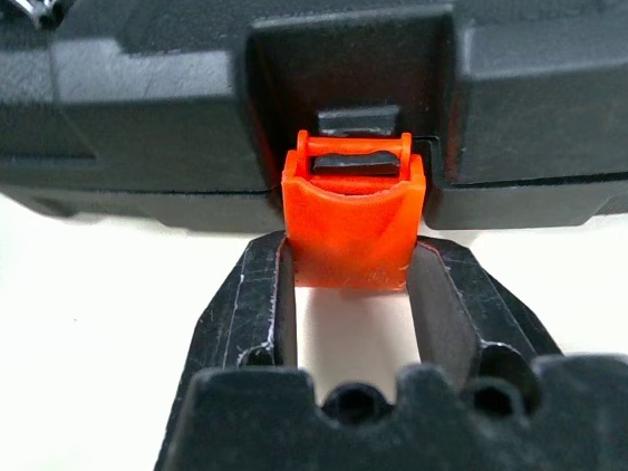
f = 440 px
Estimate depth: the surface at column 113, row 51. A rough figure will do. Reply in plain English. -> The camera is 70 mm from the surface at column 113, row 51.
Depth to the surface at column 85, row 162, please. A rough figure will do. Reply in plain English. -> I'd estimate 87 mm.
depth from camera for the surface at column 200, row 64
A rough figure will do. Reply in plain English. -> About 67 mm.
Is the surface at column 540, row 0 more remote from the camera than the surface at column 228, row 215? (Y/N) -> N
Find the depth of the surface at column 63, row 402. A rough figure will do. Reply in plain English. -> Looks like 106 mm.
